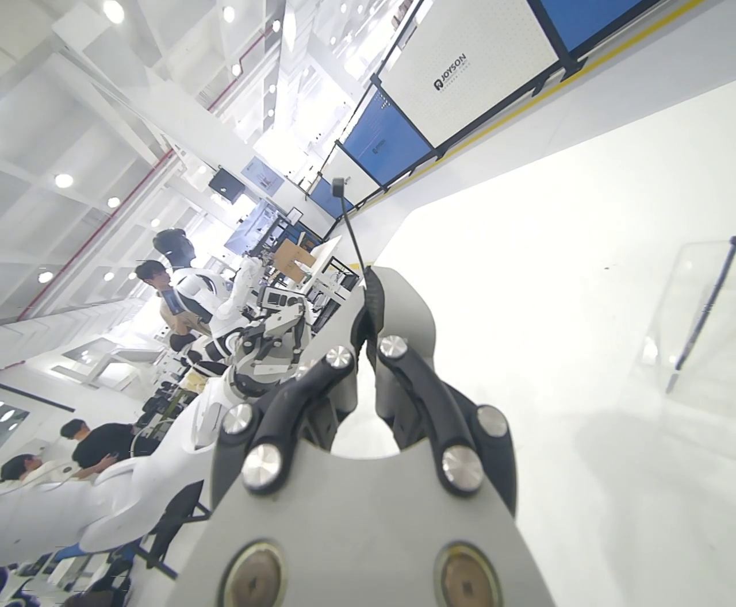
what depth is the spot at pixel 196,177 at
About 217.4 in
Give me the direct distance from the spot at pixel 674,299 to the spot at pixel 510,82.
About 106.6 in
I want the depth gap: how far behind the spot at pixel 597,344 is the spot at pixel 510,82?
About 74.5 in
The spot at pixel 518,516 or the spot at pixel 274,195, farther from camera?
The spot at pixel 274,195
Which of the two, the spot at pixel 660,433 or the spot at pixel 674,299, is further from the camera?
The spot at pixel 674,299
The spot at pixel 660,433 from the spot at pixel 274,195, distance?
About 219.4 in
